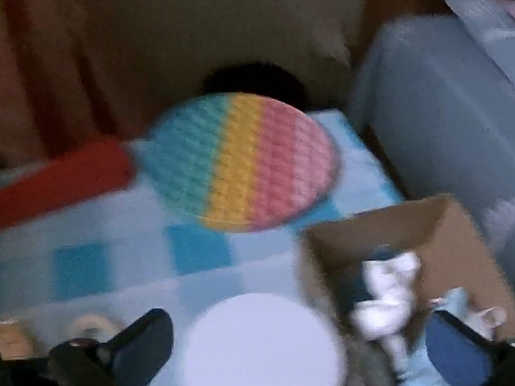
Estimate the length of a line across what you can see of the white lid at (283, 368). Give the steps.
Real size ≈ 9.6 cm
Opposite edges: (181, 368), (345, 368)
Apparent size = 345 − 181 = 164 px
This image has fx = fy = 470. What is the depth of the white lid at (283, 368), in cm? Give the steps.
Distance from the camera = focal length × real size ÷ apparent size = 470 × 9.6 ÷ 164 = 27.5 cm
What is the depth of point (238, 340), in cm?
26.8
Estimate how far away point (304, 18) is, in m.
1.151
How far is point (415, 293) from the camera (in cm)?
37.7
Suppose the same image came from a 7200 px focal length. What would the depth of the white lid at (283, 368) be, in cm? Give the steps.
Distance from the camera = focal length × real size ÷ apparent size = 7200 × 9.6 ÷ 164 = 421.5 cm
